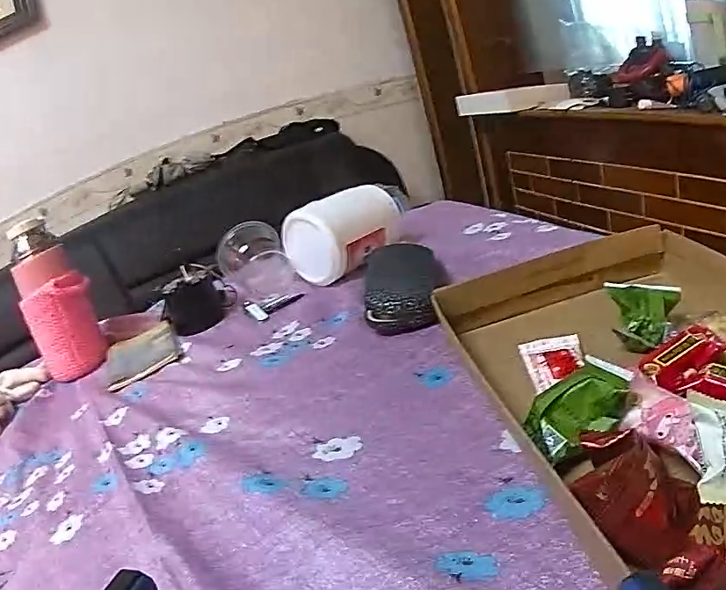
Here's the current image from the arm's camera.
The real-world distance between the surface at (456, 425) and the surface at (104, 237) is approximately 1.4 meters.
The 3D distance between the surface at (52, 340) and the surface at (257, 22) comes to 1.5 meters.
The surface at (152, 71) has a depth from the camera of 1.5 meters.
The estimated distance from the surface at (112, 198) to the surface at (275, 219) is 0.5 meters.
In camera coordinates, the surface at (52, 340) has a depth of 0.5 meters.
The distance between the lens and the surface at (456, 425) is 0.3 meters.
